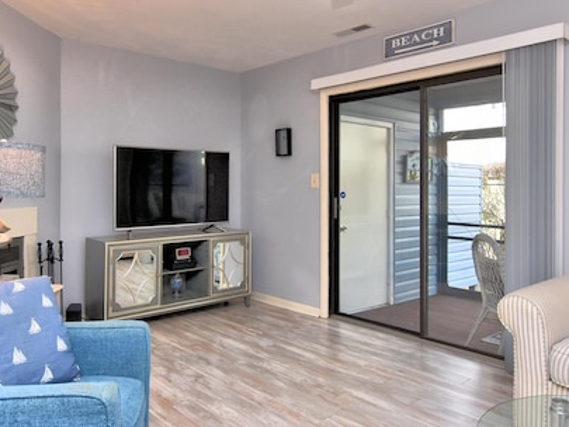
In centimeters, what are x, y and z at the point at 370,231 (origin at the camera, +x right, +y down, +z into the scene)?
(73, 15, 419)

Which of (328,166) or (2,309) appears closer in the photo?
(2,309)

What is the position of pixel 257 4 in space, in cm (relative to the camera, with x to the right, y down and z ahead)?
(-18, -139, 310)

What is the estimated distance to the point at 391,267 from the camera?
4.09m

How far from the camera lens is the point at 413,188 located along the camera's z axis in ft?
12.6

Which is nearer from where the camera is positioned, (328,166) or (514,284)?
(514,284)

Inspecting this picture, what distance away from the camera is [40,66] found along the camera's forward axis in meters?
3.38

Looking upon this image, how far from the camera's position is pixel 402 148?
3.84 metres

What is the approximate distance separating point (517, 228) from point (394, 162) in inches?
45.4

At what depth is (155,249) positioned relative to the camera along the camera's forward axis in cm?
393

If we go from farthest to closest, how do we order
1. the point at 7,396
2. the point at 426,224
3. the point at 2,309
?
the point at 426,224 → the point at 2,309 → the point at 7,396

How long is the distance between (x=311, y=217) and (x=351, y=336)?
1.12 m

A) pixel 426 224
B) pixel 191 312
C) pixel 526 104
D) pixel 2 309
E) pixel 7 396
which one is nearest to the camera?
pixel 7 396

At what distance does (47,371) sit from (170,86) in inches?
132

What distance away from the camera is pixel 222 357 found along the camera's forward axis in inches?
127

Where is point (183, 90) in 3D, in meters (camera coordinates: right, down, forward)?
(-0.98, -1.19, 4.49)

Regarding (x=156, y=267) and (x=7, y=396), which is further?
(x=156, y=267)

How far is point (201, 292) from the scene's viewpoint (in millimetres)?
4299

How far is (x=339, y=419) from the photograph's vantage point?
2396 mm

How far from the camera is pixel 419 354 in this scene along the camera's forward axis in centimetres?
335

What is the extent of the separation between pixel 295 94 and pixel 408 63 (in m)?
1.23

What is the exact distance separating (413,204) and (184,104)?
2312 mm

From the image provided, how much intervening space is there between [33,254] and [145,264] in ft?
2.88
